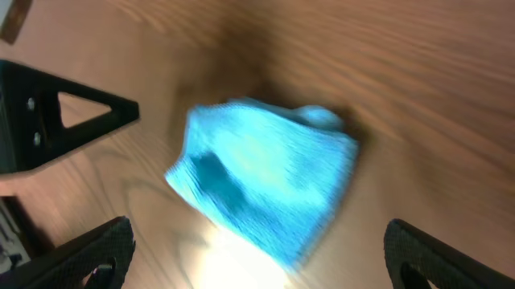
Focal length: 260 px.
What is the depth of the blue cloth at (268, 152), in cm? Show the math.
Actual size ≈ 13.2 cm
Endpoints: (221, 225), (297, 109)
Size in the image = sqrt((297 - 221)^2 + (225 - 109)^2) = 139 px
Distance = focal length * actual size / size in the image = 260 * 13.2 / 139 = 24.7 cm
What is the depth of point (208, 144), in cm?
27.3
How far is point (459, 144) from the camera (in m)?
0.213
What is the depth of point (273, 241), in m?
0.237
